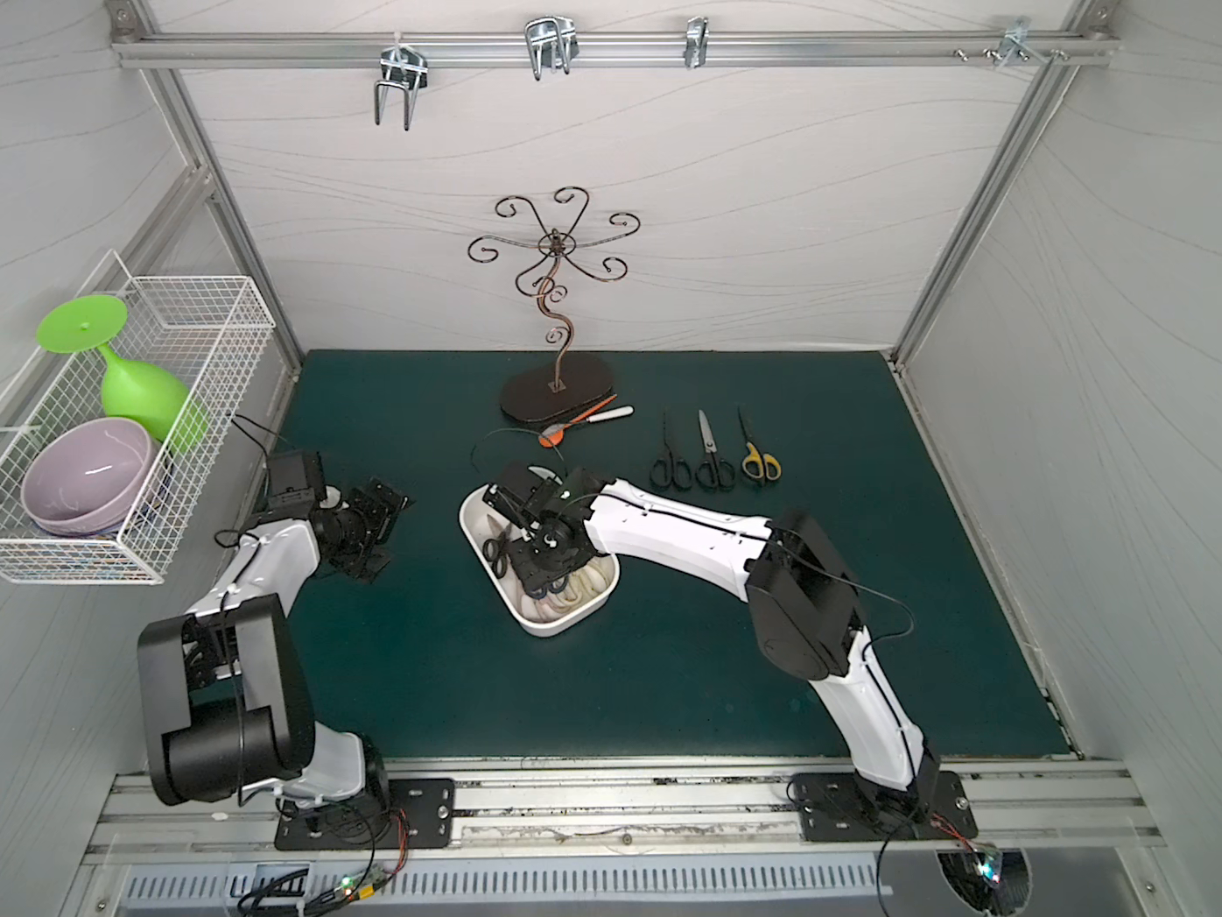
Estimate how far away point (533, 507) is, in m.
0.714
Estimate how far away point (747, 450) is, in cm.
110.0
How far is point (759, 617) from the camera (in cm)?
53.5
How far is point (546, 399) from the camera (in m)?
1.155
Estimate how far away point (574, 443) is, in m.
1.114
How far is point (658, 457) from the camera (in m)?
1.081
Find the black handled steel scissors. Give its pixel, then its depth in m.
(717, 472), 1.058 m
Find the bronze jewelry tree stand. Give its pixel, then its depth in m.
(562, 387), 1.169 m
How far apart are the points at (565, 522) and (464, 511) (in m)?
0.333
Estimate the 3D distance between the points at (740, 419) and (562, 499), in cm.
57.2
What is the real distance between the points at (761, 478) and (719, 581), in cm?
51.9
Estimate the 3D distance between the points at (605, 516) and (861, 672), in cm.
27.2
